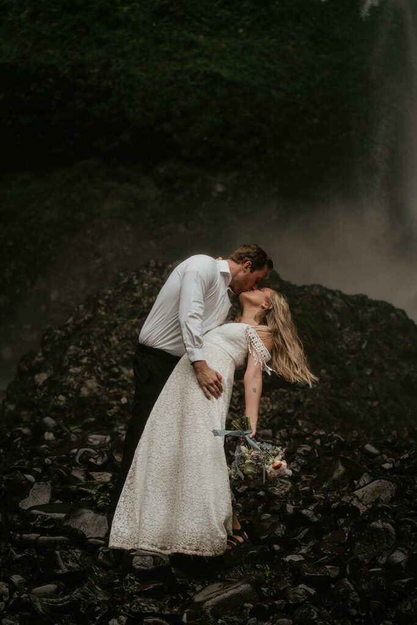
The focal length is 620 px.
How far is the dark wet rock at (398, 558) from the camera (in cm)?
434.4
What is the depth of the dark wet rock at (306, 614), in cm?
373.8
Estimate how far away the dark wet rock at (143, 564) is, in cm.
414.8
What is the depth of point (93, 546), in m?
4.789
